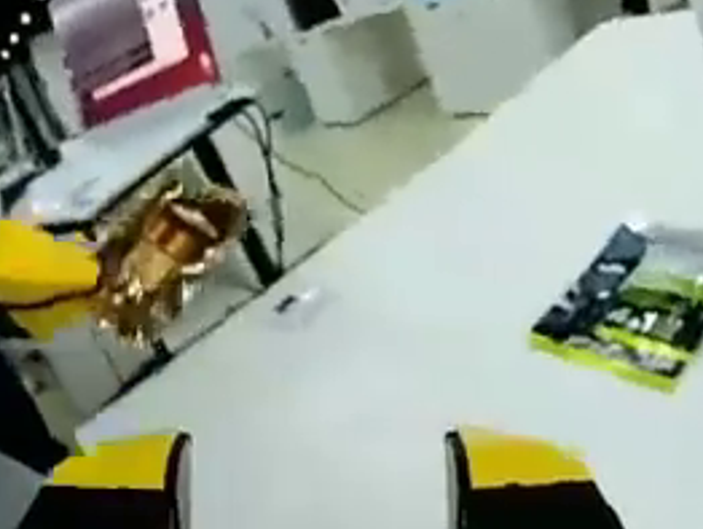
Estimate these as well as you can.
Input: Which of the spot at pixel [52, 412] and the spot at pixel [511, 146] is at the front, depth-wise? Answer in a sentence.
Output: Of the spot at pixel [511, 146] and the spot at pixel [52, 412], the one nearer the lens is the spot at pixel [511, 146].
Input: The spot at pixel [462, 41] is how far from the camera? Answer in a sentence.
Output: The distance between the lens and the spot at pixel [462, 41] is 2.850 meters.
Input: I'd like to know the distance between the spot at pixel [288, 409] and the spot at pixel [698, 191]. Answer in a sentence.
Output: Taking depth into account, the spot at pixel [288, 409] and the spot at pixel [698, 191] are 0.391 meters apart.
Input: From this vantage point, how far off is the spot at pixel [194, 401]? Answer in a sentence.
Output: The distance from the camera to the spot at pixel [194, 401] is 0.462 meters.
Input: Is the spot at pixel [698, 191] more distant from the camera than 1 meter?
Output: No.
